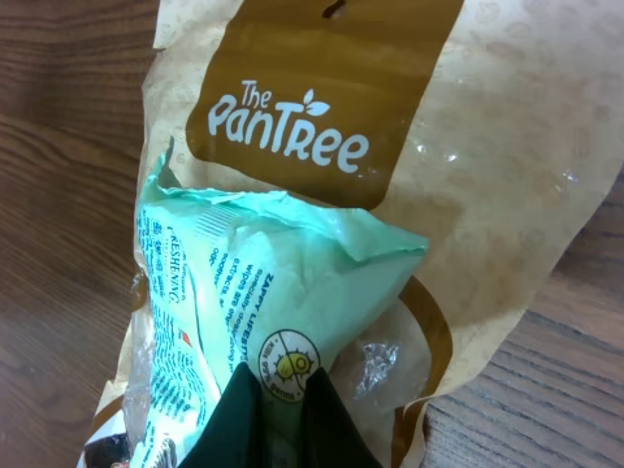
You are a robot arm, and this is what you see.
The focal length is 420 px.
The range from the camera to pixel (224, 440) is 6 centimetres.
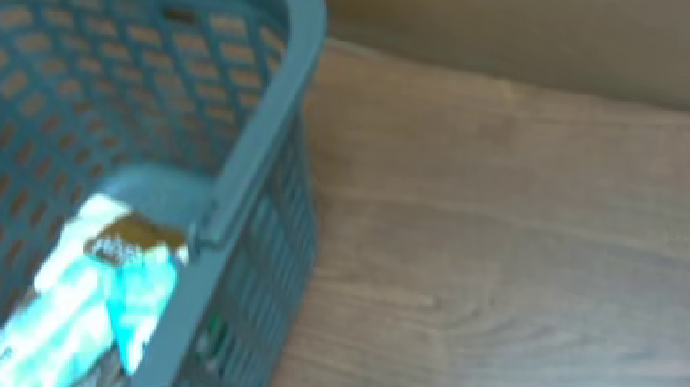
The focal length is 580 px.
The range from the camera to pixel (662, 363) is 45 centimetres.
